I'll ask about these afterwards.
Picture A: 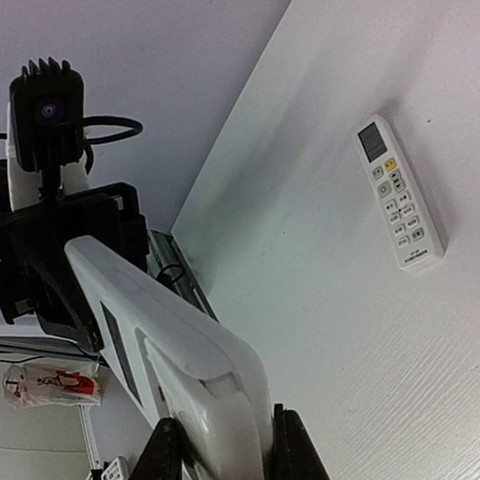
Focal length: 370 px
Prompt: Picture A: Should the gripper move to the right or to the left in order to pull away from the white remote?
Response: left

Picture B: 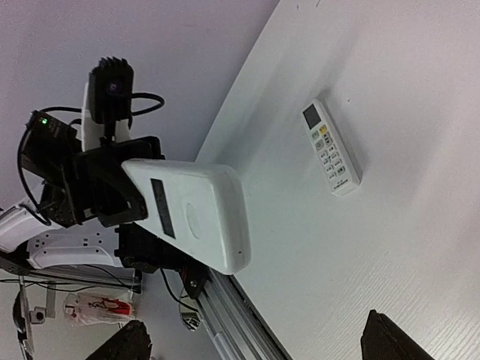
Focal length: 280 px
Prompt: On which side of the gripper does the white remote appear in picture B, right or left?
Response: right

